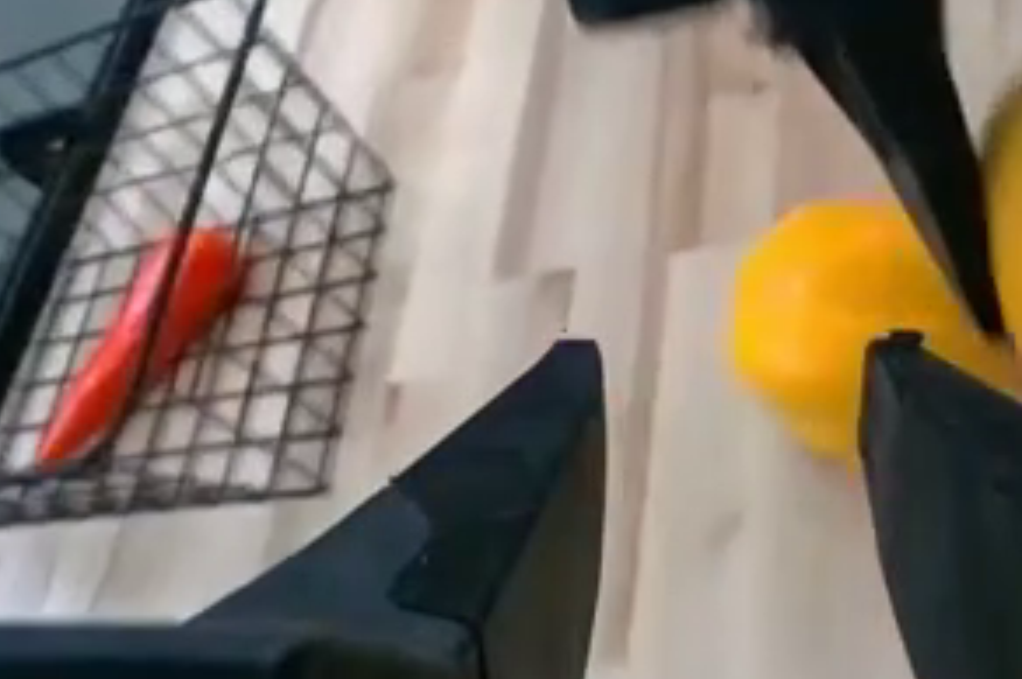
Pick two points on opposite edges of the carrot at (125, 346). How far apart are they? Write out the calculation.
Actual size ~ 13.4 cm
Opposite edges: (39, 438), (228, 237)
Size in pixels = sqrt((228 - 39)**2 + (438 - 237)**2) = 276 px
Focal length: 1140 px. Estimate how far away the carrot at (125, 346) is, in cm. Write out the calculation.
Distance = focal length * actual size / size in pixels = 1140 * 13.4 / 276 = 55.3 cm
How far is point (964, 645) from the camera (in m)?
0.081
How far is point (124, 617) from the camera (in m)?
0.494
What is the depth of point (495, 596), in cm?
6.1
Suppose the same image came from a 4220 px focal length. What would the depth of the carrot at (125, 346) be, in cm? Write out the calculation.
Distance = focal length * actual size / size in pixels = 4220 * 13.4 / 276 = 204.9 cm
